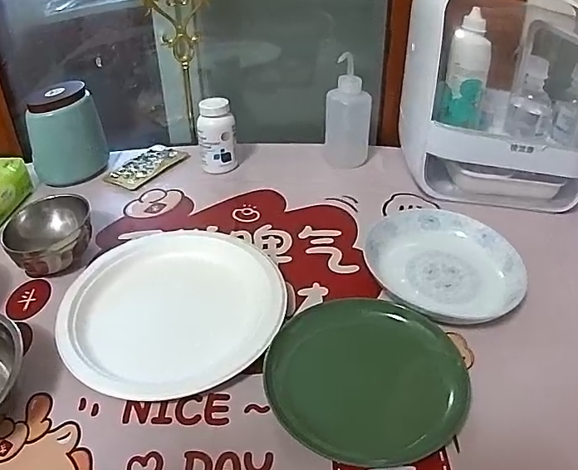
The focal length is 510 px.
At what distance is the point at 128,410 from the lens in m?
0.40

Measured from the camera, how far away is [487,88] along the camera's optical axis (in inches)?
23.14

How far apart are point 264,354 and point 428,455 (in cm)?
17.4

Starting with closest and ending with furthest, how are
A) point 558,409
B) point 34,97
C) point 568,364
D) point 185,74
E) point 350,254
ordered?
1. point 558,409
2. point 568,364
3. point 350,254
4. point 34,97
5. point 185,74

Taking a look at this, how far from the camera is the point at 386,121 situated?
776mm

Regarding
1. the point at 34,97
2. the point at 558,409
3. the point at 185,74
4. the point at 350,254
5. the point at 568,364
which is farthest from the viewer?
the point at 185,74

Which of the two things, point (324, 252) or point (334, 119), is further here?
point (334, 119)

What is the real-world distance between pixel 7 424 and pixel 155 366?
15.2 cm

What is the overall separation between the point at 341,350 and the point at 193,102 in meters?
0.51

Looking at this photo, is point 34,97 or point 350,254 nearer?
point 350,254

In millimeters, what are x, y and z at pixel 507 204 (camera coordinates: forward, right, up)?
(653, 295, 56)

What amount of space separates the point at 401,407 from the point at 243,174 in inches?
16.20

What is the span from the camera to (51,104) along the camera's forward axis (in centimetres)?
64.4

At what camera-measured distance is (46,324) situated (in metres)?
0.48

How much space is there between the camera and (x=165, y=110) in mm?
792

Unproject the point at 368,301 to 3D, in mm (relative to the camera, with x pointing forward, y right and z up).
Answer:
(476, 75, -62)

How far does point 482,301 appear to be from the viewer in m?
0.50

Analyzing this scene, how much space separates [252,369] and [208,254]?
16.3 centimetres

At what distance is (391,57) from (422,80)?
0.15 meters

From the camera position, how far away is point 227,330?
0.47 m

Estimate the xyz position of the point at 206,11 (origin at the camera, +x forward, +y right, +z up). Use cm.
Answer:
(69.6, -11.3, 33.9)

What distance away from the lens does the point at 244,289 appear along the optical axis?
512mm

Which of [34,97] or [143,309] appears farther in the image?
[34,97]
